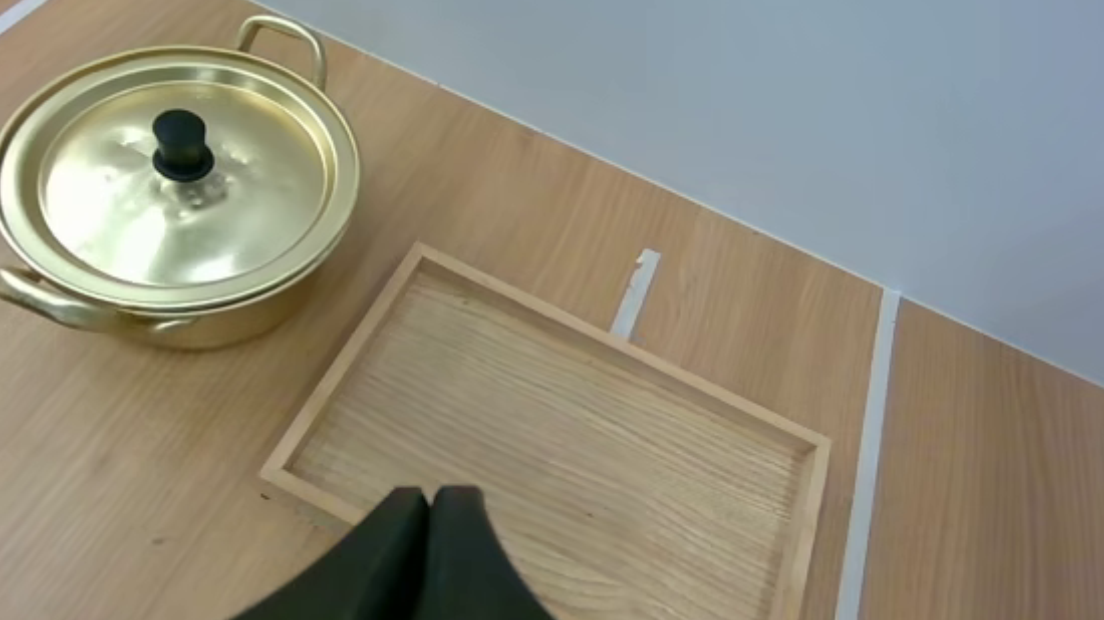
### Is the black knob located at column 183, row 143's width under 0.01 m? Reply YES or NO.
NO.

